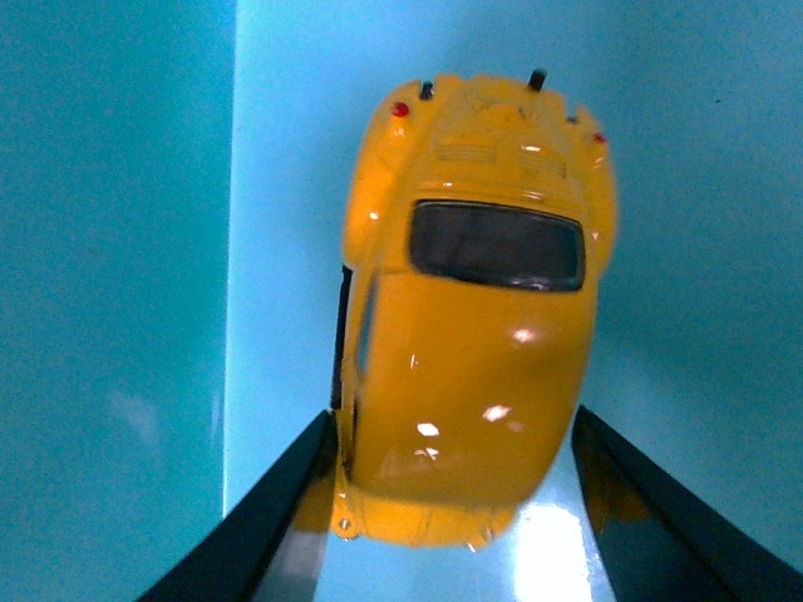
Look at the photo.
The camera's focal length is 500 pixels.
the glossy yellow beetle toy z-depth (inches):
3
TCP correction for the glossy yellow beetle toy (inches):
right 0 / up 1
